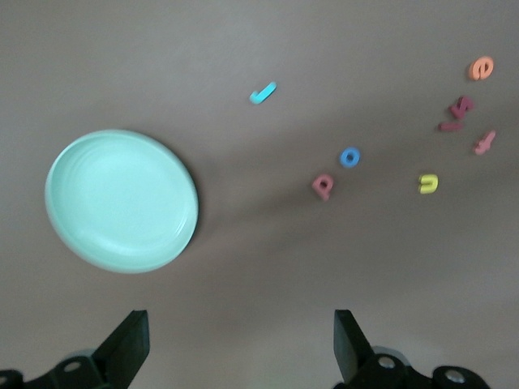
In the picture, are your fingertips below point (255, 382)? no
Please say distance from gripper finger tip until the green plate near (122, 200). 33.1 cm
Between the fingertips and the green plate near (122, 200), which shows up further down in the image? the fingertips
